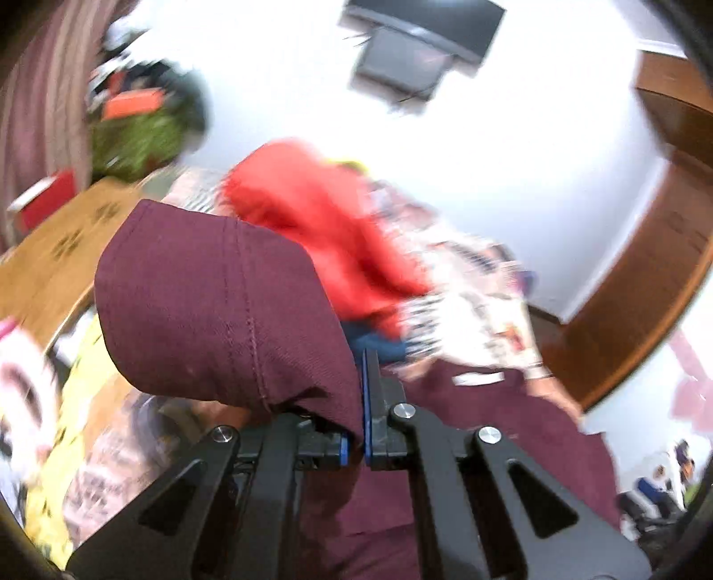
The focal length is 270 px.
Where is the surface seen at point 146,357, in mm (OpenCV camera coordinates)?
(-65, 21, 65)

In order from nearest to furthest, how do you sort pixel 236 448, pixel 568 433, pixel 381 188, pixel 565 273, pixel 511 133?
pixel 236 448 → pixel 568 433 → pixel 381 188 → pixel 511 133 → pixel 565 273

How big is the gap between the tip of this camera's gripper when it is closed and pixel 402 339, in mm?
187

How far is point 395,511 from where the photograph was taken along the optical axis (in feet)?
0.635

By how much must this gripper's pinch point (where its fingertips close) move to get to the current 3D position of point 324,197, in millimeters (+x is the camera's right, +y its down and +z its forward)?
(-29, -119, 112)

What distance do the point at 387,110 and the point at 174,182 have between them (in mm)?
1018

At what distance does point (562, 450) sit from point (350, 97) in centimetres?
149.0

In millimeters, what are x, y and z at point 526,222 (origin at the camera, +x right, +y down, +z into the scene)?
(1079, -416, 1451)

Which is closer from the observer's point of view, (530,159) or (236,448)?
(236,448)

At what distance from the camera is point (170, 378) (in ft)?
0.225

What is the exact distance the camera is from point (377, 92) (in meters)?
1.086

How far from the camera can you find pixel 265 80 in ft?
3.414

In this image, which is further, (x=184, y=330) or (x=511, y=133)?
(x=511, y=133)

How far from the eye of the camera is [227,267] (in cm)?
8.5

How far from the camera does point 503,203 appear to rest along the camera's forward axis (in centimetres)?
139.2

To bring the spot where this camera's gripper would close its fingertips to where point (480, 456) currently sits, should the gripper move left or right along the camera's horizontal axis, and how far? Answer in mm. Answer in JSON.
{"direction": "right", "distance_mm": 33}

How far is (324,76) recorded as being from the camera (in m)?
1.040

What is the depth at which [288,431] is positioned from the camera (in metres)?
0.067

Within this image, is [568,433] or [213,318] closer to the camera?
[213,318]

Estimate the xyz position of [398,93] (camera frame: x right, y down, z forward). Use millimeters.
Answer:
(209, -954, 1081)

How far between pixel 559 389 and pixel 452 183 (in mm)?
1244

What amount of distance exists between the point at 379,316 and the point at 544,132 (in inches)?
63.06

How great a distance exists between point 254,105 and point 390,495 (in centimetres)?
157.4

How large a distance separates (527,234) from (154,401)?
1911 mm

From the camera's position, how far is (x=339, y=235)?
24.9 cm

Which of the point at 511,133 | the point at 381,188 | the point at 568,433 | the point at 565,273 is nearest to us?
the point at 568,433

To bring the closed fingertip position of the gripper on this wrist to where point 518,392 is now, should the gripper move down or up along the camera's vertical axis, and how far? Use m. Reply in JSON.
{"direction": "down", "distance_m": 0.123}
